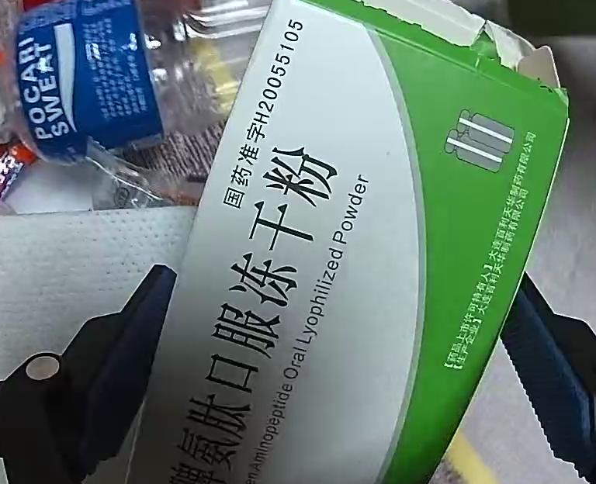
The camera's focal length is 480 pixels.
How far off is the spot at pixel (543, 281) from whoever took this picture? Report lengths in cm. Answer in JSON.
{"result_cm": 17.5}
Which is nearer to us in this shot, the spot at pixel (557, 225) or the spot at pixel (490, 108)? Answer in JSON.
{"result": "spot at pixel (490, 108)"}
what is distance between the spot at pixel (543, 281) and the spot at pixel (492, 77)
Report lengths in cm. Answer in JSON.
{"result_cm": 11.7}
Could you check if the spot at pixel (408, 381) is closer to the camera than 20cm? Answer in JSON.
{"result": true}
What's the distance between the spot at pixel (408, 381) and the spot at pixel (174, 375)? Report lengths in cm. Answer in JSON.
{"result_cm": 4.8}
